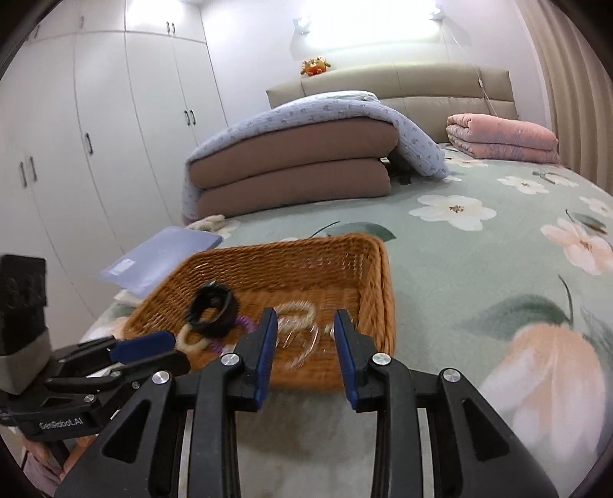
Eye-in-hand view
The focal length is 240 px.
Input: Locate the padded beige headboard with one point.
Output: (422, 82)
Input: Where in the image can you see a wide bed?
Output: (479, 268)
Input: From this vantage point, how far off is the small orange plush toy (m)? Tell me briefly.
Output: Roughly 1.32 m from the viewpoint.
Input: How much distance lies between the surface at (389, 203) and the surface at (137, 197), point to point (m)? Tell me briefly.
Output: Around 1.29 m, point to point.
Input: The blue-grey patterned blanket @ (306, 112) — depth (m)? Tell me briefly.
Output: It's about 0.53 m away.
Input: Depth of the surface at (371, 279) from the viewer (m)? Tell me briefly.
Output: 0.22 m.
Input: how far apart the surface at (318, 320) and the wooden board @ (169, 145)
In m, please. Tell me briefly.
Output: There isn't a wooden board in this view.
